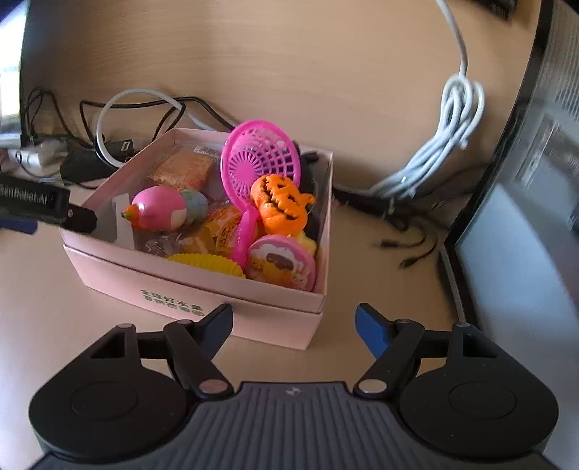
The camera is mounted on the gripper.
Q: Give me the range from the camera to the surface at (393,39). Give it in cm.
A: It's about 19.7 cm away.
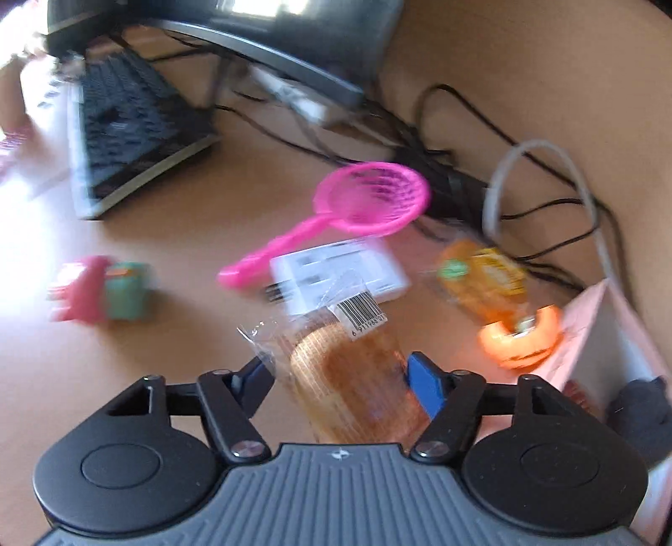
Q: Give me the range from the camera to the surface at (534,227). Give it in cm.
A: It's about 25.9 cm away.
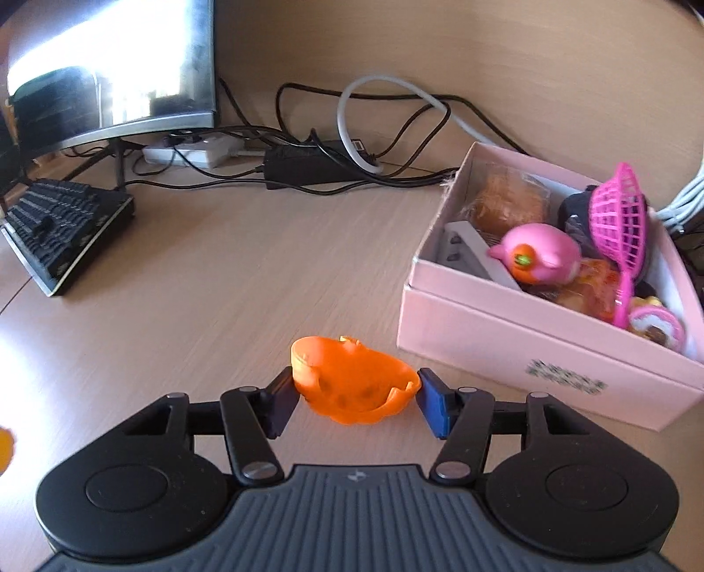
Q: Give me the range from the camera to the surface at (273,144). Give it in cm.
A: It's about 39.3 cm away.
